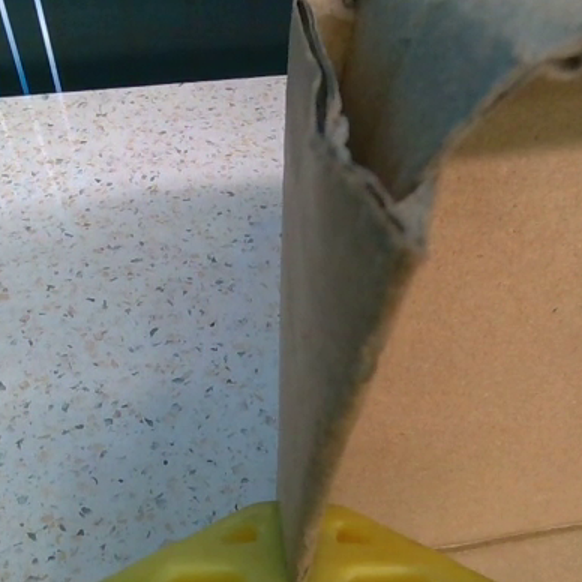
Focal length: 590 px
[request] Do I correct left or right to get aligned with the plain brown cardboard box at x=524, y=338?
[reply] Right
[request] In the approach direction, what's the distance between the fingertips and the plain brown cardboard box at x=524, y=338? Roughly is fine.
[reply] 0.06 m
